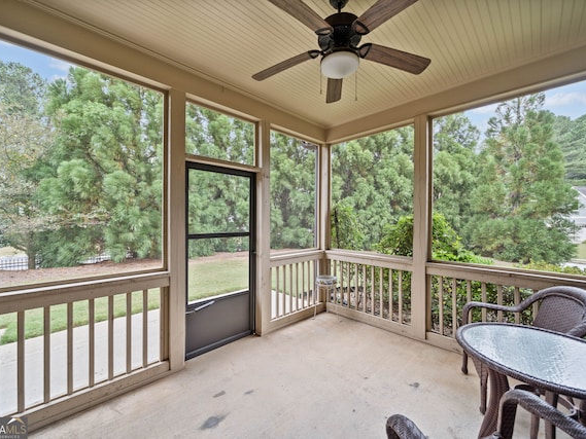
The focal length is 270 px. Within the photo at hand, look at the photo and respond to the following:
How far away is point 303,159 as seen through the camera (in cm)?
401

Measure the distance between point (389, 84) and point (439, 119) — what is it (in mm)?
773

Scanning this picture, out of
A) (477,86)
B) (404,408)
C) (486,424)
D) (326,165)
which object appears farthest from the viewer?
(326,165)

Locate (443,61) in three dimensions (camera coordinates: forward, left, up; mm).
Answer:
(2507, -1415, 1496)

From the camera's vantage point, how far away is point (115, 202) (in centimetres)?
227

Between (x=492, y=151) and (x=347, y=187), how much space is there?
1.81m

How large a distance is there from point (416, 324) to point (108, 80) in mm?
4052

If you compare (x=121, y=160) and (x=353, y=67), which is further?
(x=121, y=160)

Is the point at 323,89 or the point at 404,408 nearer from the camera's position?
the point at 404,408

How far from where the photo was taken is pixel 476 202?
2888mm

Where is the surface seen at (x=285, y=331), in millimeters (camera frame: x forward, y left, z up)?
(3447, 96, -1458)

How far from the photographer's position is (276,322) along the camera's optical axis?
138 inches

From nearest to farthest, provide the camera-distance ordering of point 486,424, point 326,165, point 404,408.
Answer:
point 486,424 → point 404,408 → point 326,165

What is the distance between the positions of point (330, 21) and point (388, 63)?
1.78ft

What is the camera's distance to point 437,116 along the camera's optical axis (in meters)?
3.17

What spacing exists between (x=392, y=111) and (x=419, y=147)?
2.10ft

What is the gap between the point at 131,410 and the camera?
79.8 inches

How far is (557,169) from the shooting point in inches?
96.0

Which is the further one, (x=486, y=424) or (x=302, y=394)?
(x=302, y=394)

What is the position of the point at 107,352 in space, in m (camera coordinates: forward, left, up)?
(2.31, 1.62, -1.16)

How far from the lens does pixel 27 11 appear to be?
1.81m

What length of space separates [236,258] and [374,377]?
1.91m

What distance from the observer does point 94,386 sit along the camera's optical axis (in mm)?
2111
